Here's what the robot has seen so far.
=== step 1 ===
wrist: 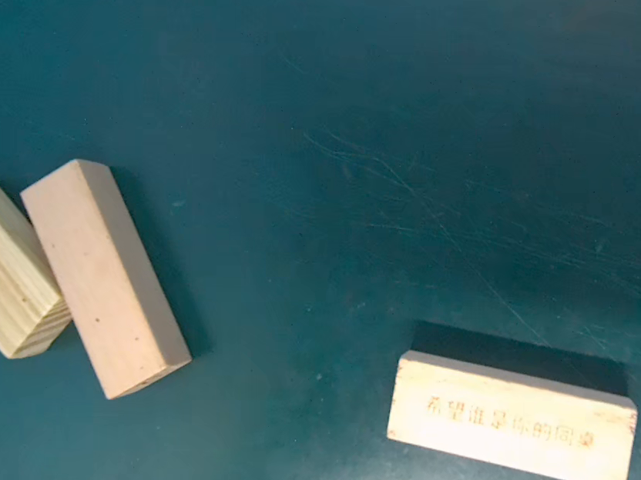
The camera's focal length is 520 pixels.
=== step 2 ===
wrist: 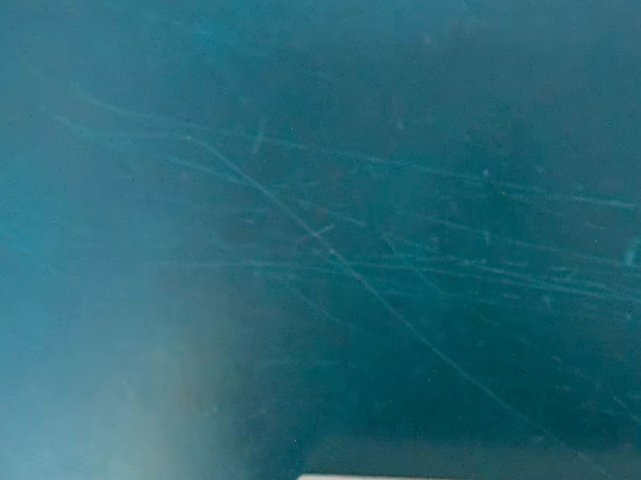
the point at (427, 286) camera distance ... 9.1 centimeters
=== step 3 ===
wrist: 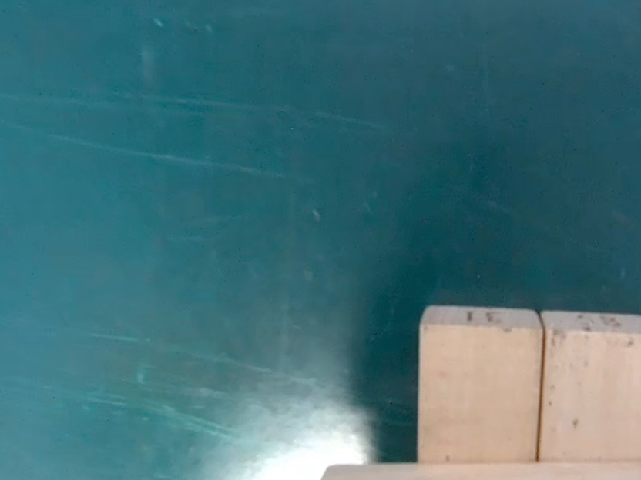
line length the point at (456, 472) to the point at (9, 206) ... 11.3 centimeters
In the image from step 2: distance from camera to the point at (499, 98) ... 8.4 centimeters
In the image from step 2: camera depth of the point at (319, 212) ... 9.6 centimeters
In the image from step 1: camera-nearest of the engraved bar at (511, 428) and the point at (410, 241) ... the engraved bar at (511, 428)
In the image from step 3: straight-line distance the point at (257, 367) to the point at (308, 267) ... 2.6 centimeters
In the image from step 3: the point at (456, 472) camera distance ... 9.8 centimeters
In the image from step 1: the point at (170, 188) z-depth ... 21.1 centimeters
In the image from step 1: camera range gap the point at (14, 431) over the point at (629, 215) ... 8.6 centimeters
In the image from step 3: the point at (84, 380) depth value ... 14.1 centimeters
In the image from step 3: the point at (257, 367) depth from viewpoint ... 12.8 centimeters
